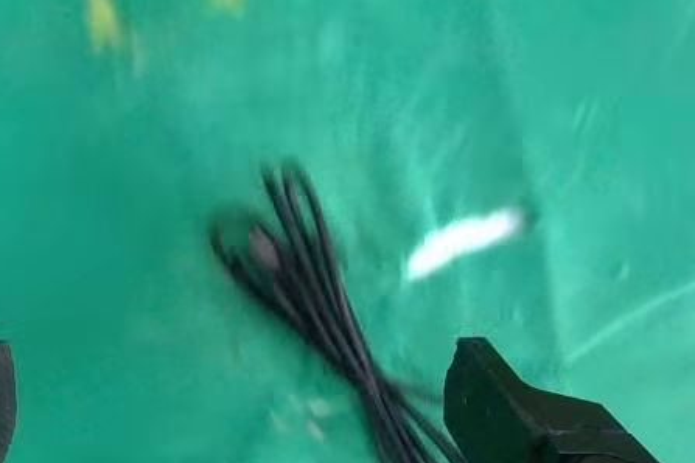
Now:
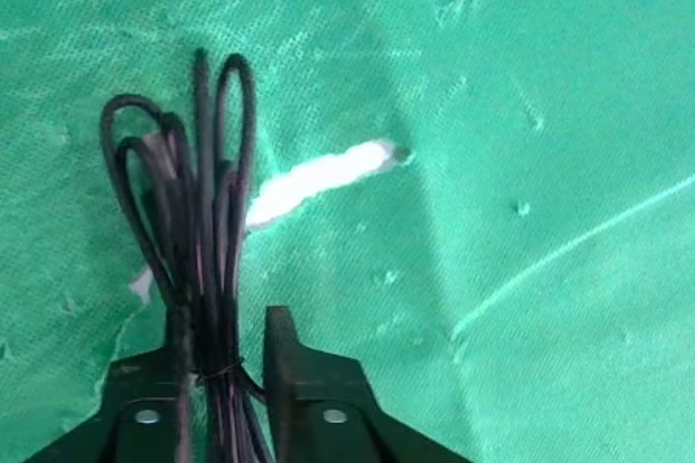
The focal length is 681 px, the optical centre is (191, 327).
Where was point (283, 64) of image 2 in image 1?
[444, 154]
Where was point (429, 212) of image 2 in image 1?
[549, 268]
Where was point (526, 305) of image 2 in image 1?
[623, 346]
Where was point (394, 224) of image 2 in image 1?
[521, 276]
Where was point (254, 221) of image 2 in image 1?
[416, 268]
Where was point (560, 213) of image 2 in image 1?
[652, 275]
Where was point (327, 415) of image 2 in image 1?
on the gripper
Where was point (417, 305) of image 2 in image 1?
[536, 340]
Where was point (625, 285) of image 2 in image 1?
out of view
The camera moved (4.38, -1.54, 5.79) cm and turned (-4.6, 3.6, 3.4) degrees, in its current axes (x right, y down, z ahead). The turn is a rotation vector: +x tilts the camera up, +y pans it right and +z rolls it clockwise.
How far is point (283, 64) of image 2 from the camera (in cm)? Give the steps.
Same point in image 1: (444, 154)
Lens distortion: small
Without the rotation = (444, 154) rotated by (4.6, -3.6, -3.4) degrees = (390, 85)
Disparity in x = 390 - 283 = 107 px
Pixels from centre = 390 - 191 = 199 px
Depth = (focal length · move right - pixels from centre · move ahead) / disparity = (681 · 4.38 - 199 · 5.79) / 107 = (2982.78 - 1152.21) / 107 = 1830.57 / 107 = 17.1 cm
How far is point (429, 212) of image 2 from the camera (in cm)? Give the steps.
Same point in image 1: (549, 268)
Lens distortion: small
Without the rotation = (549, 268) rotated by (4.6, -3.6, -3.4) degrees = (494, 195)
Disparity in x = 494 - 429 = 65 px
Pixels from centre = 494 - 191 = 303 px
Depth = (focal length · move right - pixels from centre · move ahead) / disparity = (681 · 4.38 - 303 · 5.79) / 65 = (2982.78 - 1754.37) / 65 = 1228.41 / 65 = 18.9 cm
